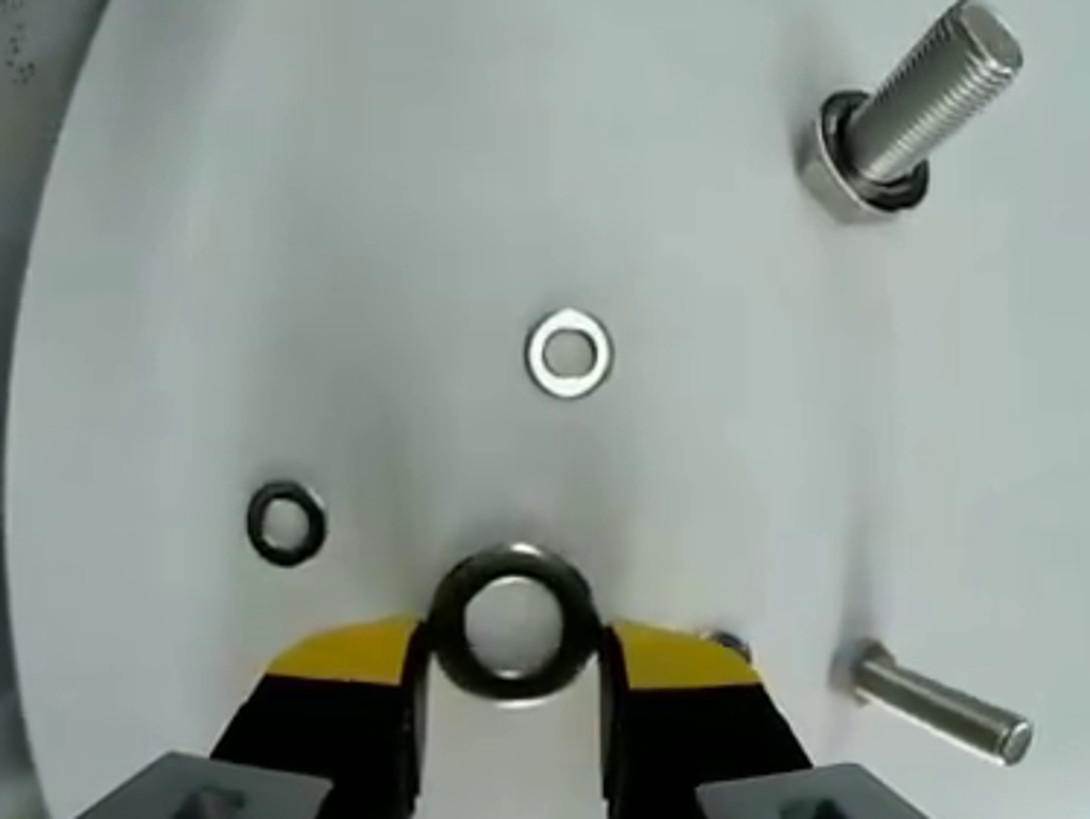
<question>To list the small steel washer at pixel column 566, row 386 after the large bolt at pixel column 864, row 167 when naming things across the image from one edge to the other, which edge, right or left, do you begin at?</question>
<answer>right</answer>
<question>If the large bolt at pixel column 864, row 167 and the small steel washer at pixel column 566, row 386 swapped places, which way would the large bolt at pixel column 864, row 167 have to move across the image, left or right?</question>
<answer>left</answer>
